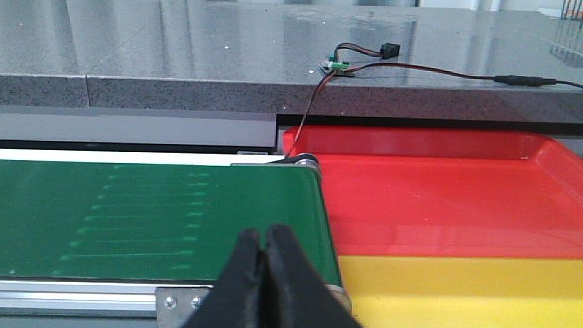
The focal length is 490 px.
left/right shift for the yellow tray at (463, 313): Right: 14 centimeters
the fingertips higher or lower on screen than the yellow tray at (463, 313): Higher
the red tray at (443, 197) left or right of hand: Right
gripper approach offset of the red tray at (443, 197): 36 centimeters
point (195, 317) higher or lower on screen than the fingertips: Lower
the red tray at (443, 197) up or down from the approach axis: Down
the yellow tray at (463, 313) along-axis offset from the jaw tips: 20 centimeters
